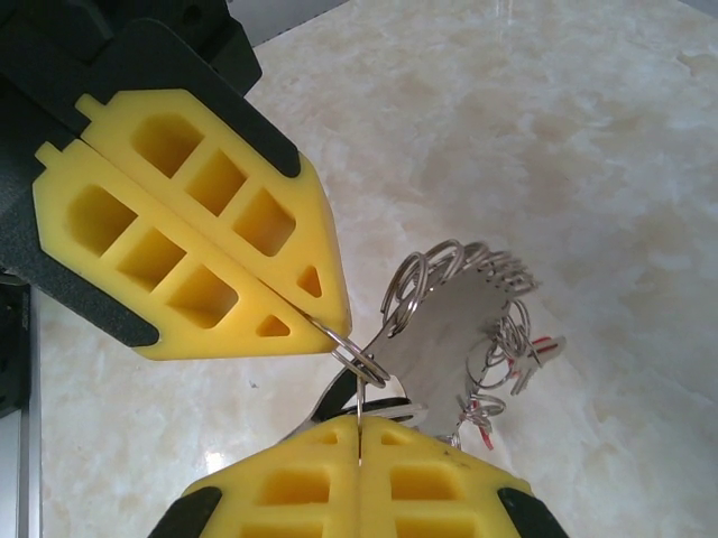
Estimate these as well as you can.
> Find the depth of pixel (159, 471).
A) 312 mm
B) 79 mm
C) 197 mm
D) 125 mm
A)
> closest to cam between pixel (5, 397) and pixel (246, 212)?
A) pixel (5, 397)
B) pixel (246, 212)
B)
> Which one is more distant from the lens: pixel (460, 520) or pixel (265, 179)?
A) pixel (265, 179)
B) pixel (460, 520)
A)
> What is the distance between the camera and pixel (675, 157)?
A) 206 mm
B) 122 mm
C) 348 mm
C)
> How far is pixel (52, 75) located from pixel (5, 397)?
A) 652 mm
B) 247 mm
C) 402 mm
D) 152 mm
C)
